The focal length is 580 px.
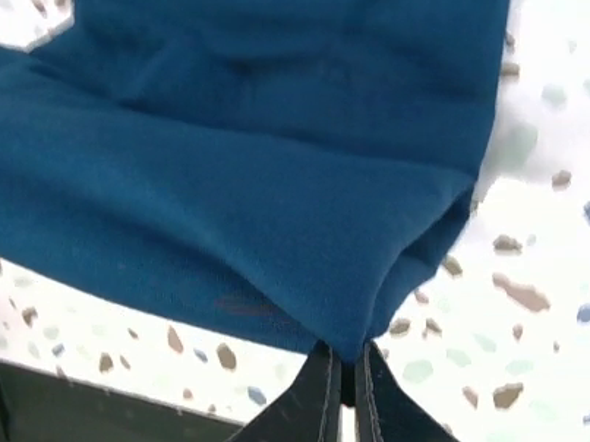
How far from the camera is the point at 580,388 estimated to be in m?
0.270

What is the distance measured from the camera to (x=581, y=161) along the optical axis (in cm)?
24.4

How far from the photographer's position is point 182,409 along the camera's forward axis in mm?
405

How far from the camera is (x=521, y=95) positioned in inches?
9.80

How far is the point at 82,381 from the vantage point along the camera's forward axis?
44.6 cm

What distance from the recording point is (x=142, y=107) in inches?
11.78

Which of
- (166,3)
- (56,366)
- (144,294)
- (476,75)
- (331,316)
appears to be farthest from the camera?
(56,366)

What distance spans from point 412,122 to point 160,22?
0.141 meters

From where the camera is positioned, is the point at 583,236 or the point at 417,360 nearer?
the point at 583,236

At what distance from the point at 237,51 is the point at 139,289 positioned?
16.8 centimetres

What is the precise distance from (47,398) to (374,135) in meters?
0.359

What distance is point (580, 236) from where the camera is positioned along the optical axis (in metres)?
0.252

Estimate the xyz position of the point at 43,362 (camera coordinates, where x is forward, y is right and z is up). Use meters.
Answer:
(0.462, -0.197, -0.111)

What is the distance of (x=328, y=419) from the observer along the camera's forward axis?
0.290 ft

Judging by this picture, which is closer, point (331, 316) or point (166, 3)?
point (331, 316)

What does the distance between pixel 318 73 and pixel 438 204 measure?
0.099 m

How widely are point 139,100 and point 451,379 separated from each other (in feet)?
0.713

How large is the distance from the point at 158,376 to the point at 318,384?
32.8 centimetres

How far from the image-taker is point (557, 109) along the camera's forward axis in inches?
9.57

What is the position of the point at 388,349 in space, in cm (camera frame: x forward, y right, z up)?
(31.5, 5.2, -7.2)

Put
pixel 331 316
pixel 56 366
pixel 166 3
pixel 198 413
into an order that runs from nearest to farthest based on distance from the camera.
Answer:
pixel 331 316 < pixel 166 3 < pixel 198 413 < pixel 56 366

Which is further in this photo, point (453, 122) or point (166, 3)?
point (166, 3)

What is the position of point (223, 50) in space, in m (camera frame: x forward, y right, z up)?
(0.298, -0.035, 0.083)
